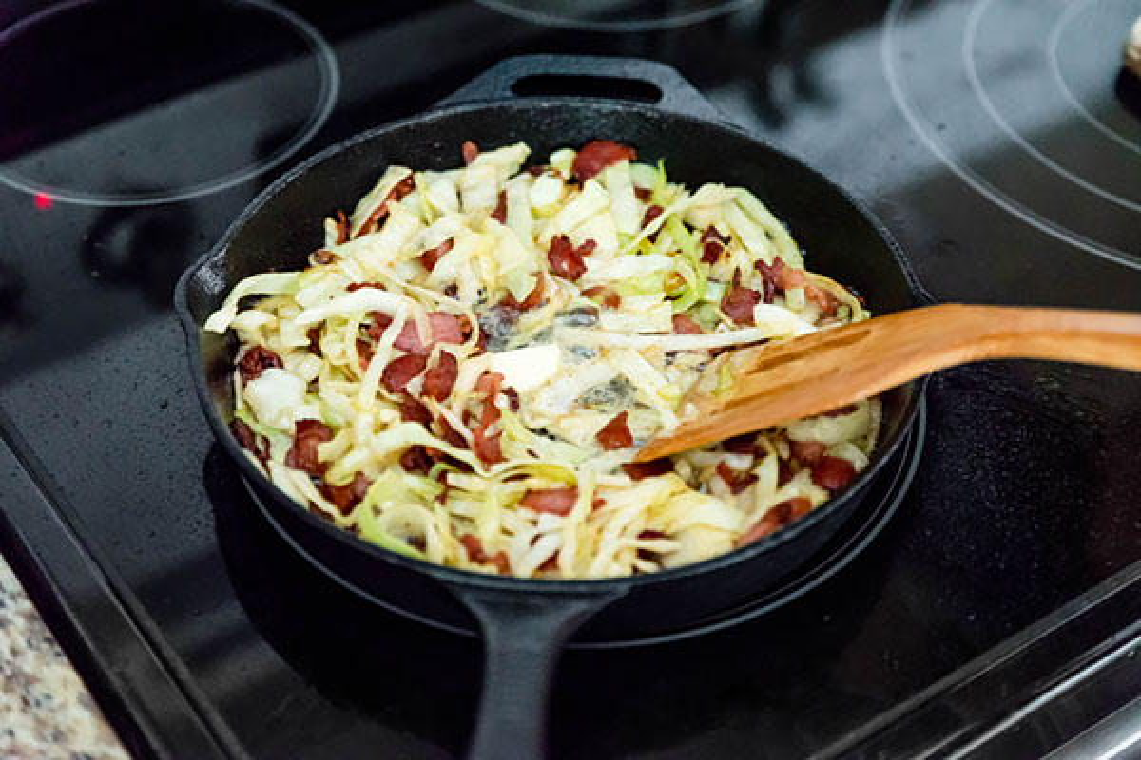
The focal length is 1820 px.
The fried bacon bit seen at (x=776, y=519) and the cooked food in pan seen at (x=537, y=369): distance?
The actual distance between the fried bacon bit seen at (x=776, y=519) and the cooked food in pan seen at (x=537, y=369) is close to 4.8 in.

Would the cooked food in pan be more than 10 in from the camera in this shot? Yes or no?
yes

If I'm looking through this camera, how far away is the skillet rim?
The skillet rim appears at a camera distance of 24.5 in.

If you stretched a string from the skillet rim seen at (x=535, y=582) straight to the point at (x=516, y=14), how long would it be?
The Euclidean distance from the skillet rim seen at (x=535, y=582) to the point at (x=516, y=14) measures 16.8 in.

